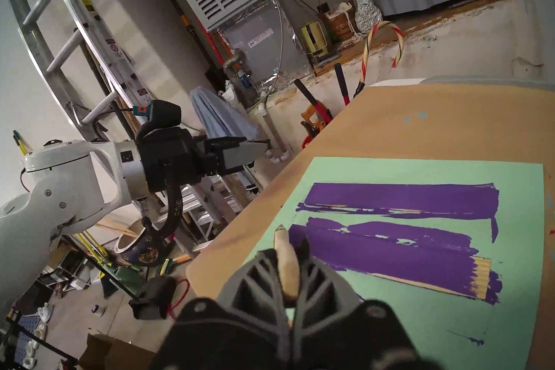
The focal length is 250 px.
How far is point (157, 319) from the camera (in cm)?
141.5
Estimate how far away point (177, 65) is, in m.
1.30
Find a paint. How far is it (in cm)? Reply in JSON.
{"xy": [391, 200], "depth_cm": 26.2}
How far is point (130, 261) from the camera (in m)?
1.71
